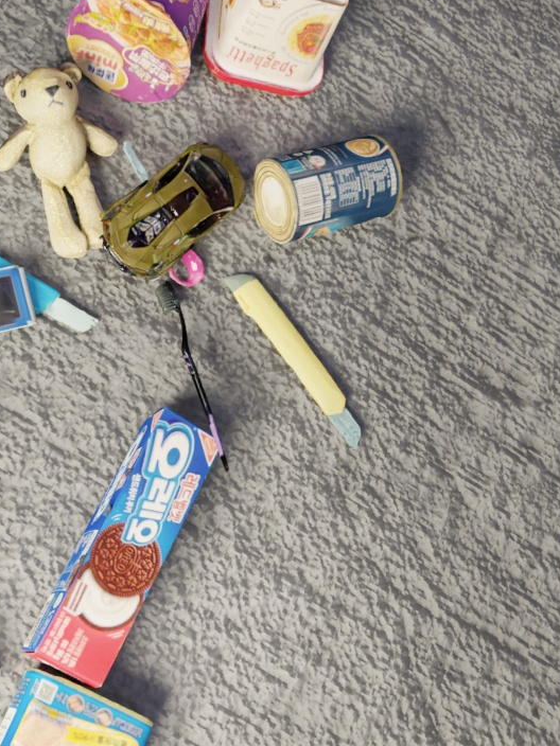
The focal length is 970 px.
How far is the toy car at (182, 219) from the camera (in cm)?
79.8
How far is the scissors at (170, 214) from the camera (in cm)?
82.6
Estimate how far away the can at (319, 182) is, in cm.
85.3
